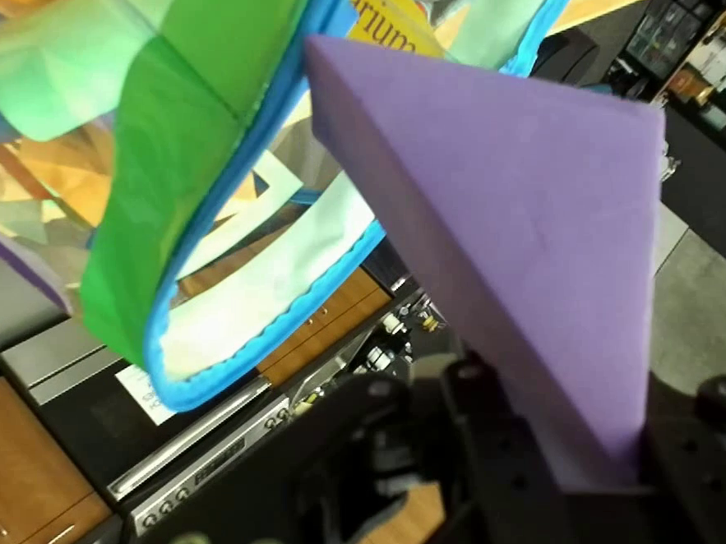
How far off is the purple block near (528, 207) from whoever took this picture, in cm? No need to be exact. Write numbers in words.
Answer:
eleven centimetres
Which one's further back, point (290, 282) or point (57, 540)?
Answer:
point (57, 540)
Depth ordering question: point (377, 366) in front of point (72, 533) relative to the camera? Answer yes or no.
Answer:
no
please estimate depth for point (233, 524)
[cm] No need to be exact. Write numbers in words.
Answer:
nine centimetres
